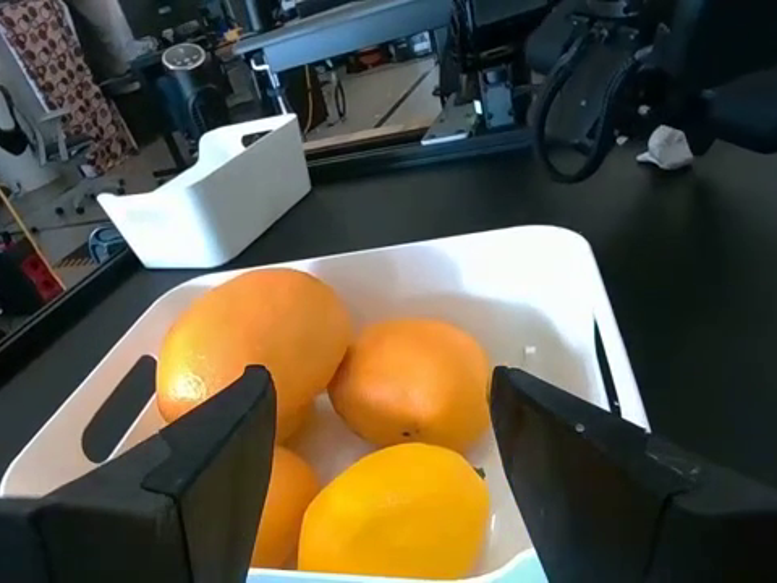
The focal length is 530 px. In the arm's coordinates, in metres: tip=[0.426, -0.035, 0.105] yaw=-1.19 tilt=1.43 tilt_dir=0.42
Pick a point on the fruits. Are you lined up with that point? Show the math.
Fruits: pixel (374, 412)
Going straight down, the gripper lands: below the image
Error right in the image ≈ -0.013 m
Error up in the image ≈ 0.074 m
Image right, in the arm's axes = (cos(yaw), sin(yaw)) = (cos(-1.19), sin(-1.19)) = (0.372, -0.928)
Image up, in the arm's axes = (-sin(yaw), cos(yaw)) = (0.928, 0.372)
Move = error right · image right + error up · image up = -0.013 · (0.372, -0.928) + 0.074 · (0.928, 0.372) = (0.064, 0.040) m
Goal = tip + move = (0.426, -0.035) + (0.064, 0.040) = (0.490, 0.005) m
Distance to move = √(0.064² + 0.040²) = 0.075 m
Lined up (within 0.02 m)? 0.075 ≥ 0.02, so no
